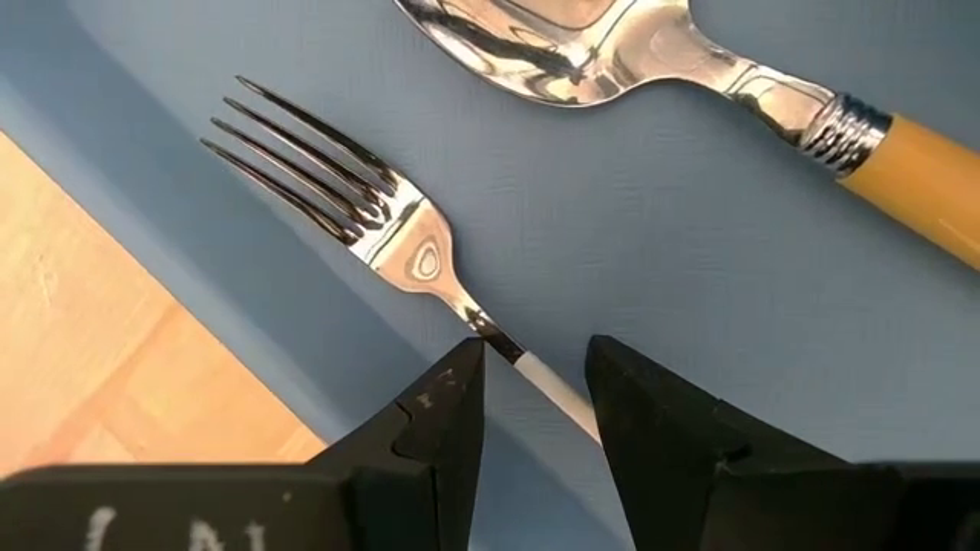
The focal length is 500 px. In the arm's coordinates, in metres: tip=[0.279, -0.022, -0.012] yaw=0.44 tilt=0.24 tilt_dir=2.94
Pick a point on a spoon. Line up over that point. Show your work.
Spoon: at (643, 61)
Going straight down, the gripper lands at: (542, 356)
Gap right in the picture ≈ 0.019 m
Gap up in the picture ≈ 0.063 m
Picture right, in the arm's axes = (cos(yaw), sin(yaw)) = (cos(0.44), sin(0.44)) = (0.905, 0.426)
Picture up, in the arm's axes = (-sin(yaw), cos(yaw)) = (-0.426, 0.905)
Move = gap right * picture right + gap up * picture up = 0.019 * (0.905, 0.426) + 0.063 * (-0.426, 0.905) = (-0.010, 0.065) m
Goal = tip + move = (0.279, -0.022) + (-0.010, 0.065) = (0.269, 0.043) m
Length of the move = sqrt((-0.010)^2 + 0.065^2) = 0.066 m
Lined up before the move (within 0.02 m)? 0.066 >= 0.02, so no
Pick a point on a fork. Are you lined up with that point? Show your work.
Fork: at (401, 250)
Going straight down, the gripper lands at: (542, 356)
Gap right in the picture ≈ -0.033 m
Gap up in the picture ≈ 0.024 m
Picture right, in the arm's axes = (cos(yaw), sin(yaw)) = (cos(0.44), sin(0.44)) = (0.905, 0.426)
Picture up, in the arm's axes = (-sin(yaw), cos(yaw)) = (-0.426, 0.905)
Move = gap right * picture right + gap up * picture up = -0.033 * (0.905, 0.426) + 0.024 * (-0.426, 0.905) = (-0.040, 0.008) m
Goal = tip + move = (0.279, -0.022) + (-0.040, 0.008) = (0.239, -0.014) m
Length of the move = sqrt((-0.040)^2 + 0.008^2) = 0.041 m
Lined up (within 0.02 m)? 0.041 >= 0.02, so no
